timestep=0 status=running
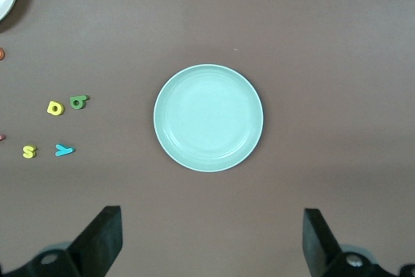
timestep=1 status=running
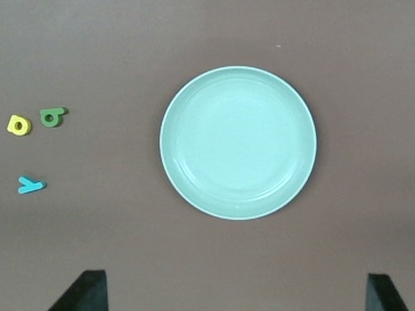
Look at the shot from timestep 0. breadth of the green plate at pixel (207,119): 0.199 m
